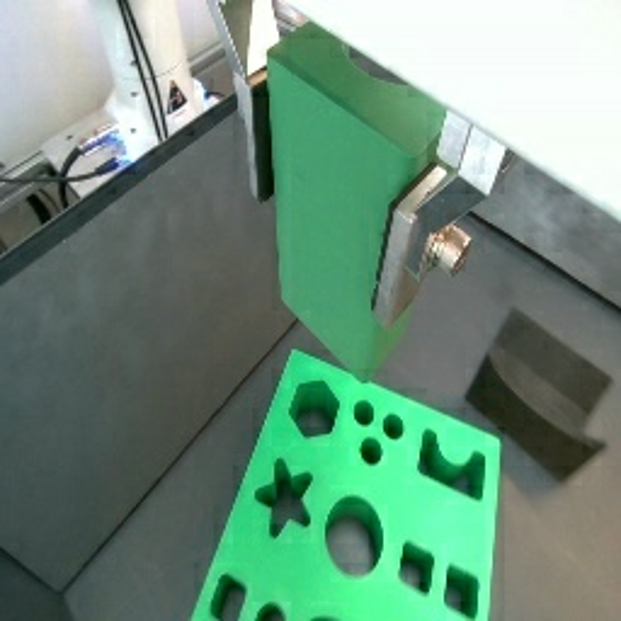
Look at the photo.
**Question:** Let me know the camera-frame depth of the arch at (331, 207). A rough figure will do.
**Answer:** about 0.15m

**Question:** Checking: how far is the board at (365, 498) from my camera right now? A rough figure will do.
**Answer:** about 0.36m

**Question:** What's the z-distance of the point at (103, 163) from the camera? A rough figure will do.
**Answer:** about 0.64m

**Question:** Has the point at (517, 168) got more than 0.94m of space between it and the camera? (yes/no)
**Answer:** no

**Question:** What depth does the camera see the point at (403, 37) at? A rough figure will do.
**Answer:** about 0.07m

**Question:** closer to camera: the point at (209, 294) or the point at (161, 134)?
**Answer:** the point at (209, 294)

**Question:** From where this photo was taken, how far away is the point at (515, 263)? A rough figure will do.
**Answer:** about 0.56m

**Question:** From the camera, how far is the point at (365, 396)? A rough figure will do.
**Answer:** about 0.41m

